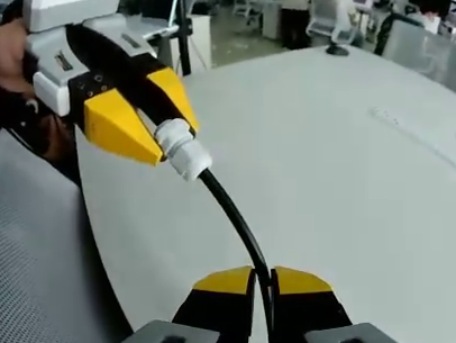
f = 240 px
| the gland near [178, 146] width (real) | 1.8 cm |
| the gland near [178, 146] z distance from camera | 11.4 cm |
